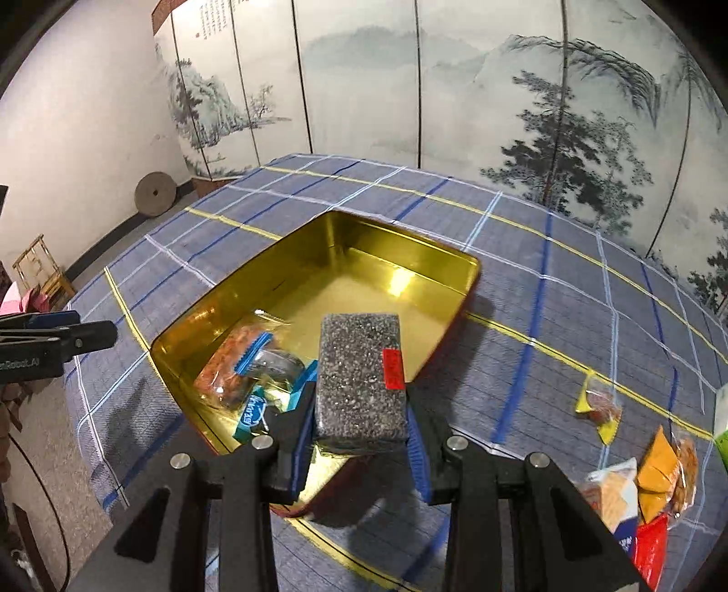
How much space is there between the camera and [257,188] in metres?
0.503

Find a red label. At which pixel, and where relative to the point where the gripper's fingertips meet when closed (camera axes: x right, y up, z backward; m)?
(393, 370), offset (0.013, 0.015, 0.020)

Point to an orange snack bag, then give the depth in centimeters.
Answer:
(227, 359), 20.3 centimeters

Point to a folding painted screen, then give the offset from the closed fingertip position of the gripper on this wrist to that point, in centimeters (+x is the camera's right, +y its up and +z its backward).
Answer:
(455, 91), offset (31.9, 77.5, -53.6)

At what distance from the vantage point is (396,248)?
277mm

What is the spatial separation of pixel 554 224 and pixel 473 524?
0.477 m

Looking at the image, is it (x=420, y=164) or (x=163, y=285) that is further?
(x=420, y=164)

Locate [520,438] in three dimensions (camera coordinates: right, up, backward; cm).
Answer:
(11.6, -8.8, -16.2)

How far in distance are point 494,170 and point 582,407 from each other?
35.31 inches

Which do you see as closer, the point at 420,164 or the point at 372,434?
the point at 372,434

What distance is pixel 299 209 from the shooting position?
41.0 cm

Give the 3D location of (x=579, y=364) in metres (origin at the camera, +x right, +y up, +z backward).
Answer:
(0.203, -0.046, -0.194)

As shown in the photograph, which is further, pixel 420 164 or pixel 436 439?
pixel 420 164

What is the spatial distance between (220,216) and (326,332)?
1.404 feet

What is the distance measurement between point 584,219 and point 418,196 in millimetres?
724

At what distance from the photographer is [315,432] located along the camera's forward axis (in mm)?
96

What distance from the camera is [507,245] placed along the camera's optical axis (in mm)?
320

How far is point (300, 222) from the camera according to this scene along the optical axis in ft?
1.252

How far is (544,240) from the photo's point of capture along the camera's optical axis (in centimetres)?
33.1

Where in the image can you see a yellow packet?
[598,405]

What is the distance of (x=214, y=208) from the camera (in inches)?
18.11
